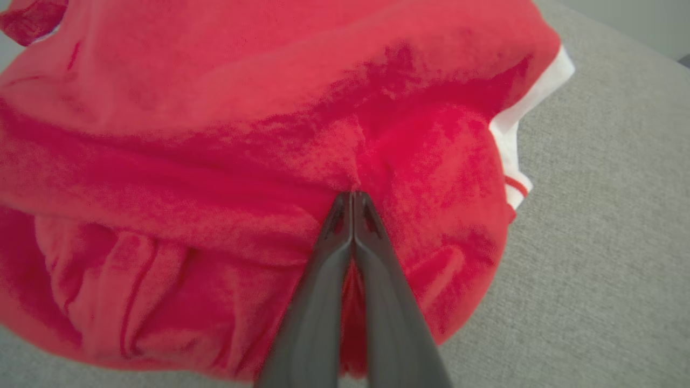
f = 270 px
[INFO] distance between the surface at (508, 372) and the surface at (604, 113): 15.3 cm
[INFO] distance from camera to the surface at (633, 71): 16.4 cm
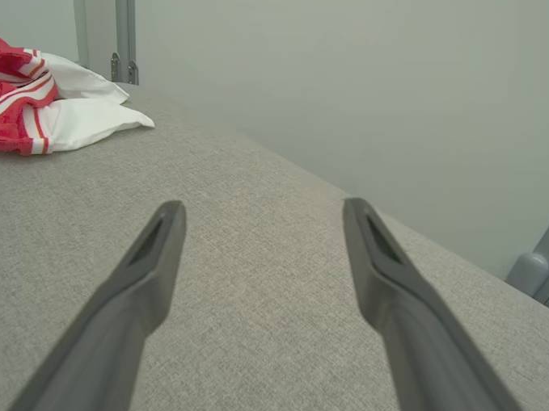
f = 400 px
[INFO] distance between the surface at (441, 205) and the surface at (293, 396): 46.6 cm
[INFO] distance from camera to the surface at (162, 156): 35.8 cm
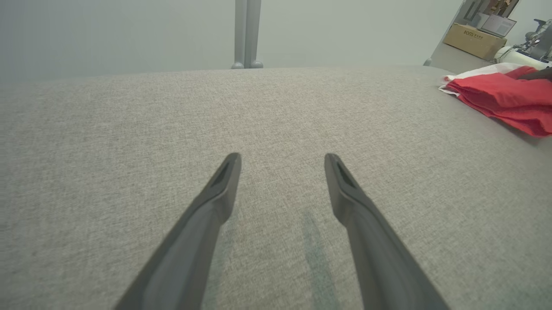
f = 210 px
[INFO] distance between the surface at (58, 176) and the surface at (195, 263): 11.8 cm
[INFO] distance from camera to the surface at (478, 252): 12.7 cm
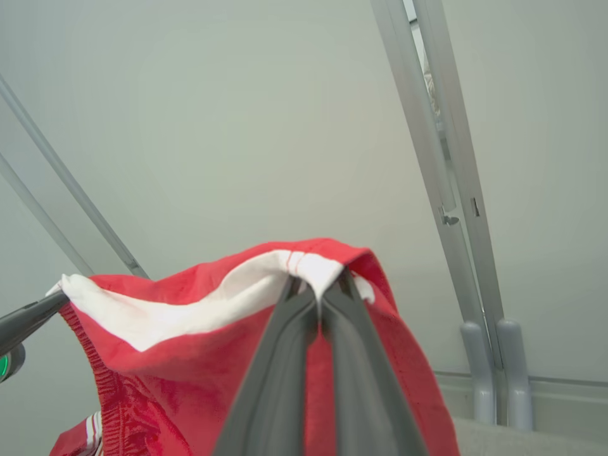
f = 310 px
[INFO] distance between the surface at (546, 53) and the surface at (551, 129): 7.7 cm
[INFO] distance from camera to the surface at (596, 42): 27.0 cm
